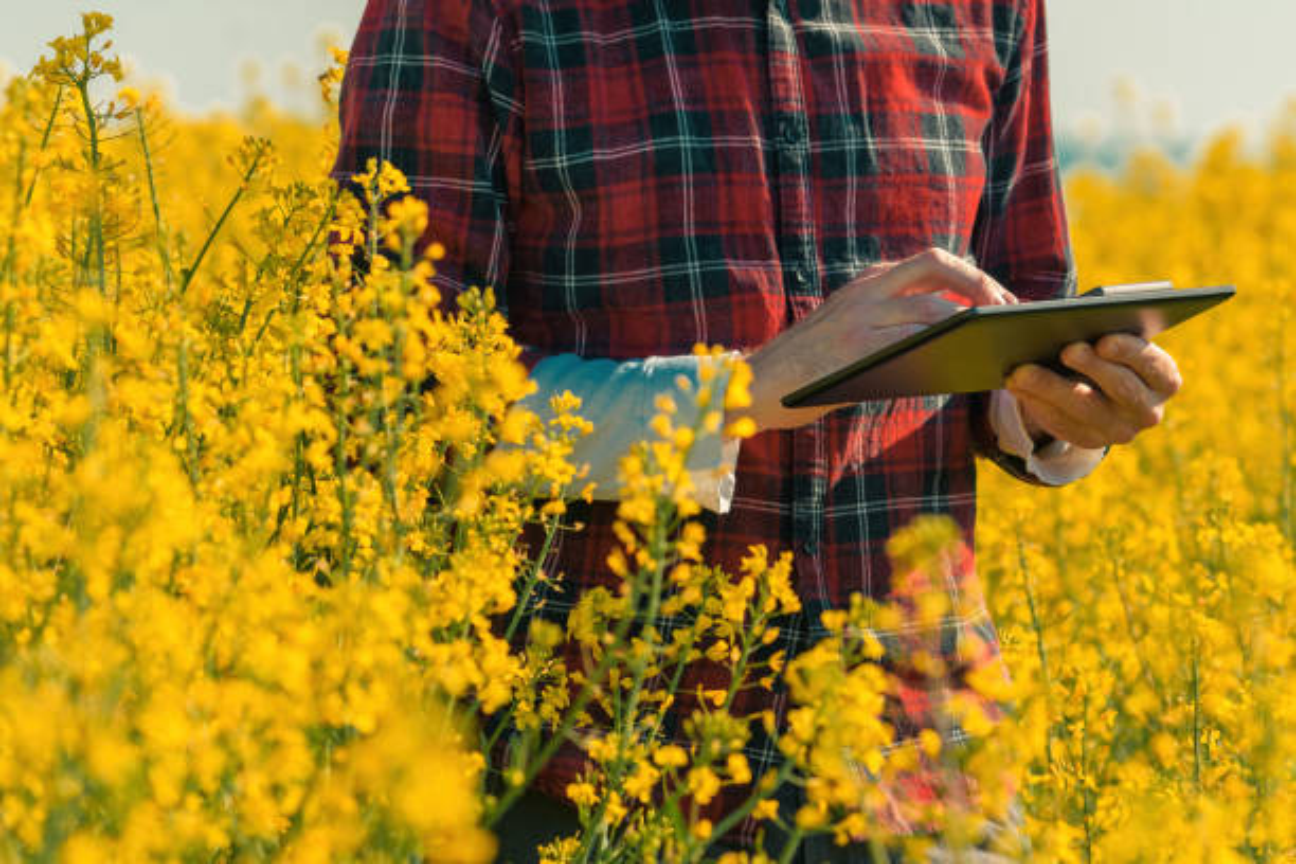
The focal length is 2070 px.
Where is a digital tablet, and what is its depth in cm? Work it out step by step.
Location: (1004, 344)
Edge pixels: (784, 399), (1233, 289)
Size in pixels = sqrt((1233 - 784)^2 + (399 - 289)^2) = 462 px
Actual size: about 24.0 cm
Distance from the camera = focal length * actual size / size in pixels = 2070 * 24.0 / 462 = 107.5 cm
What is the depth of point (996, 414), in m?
1.318
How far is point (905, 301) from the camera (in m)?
1.100
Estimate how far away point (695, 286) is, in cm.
122.8
